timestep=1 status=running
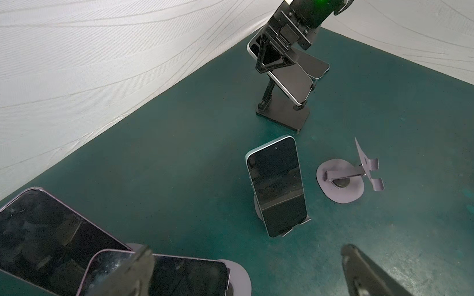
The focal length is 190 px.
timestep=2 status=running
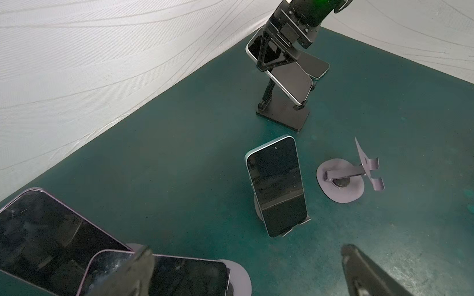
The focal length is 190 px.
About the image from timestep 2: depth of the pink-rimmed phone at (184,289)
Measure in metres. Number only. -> 0.214
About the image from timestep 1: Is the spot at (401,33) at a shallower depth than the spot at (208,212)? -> No.
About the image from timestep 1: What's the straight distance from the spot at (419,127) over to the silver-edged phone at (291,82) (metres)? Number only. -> 0.309
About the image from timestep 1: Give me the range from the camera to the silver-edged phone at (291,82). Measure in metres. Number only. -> 0.368
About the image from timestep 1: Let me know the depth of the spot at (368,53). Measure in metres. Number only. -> 0.544
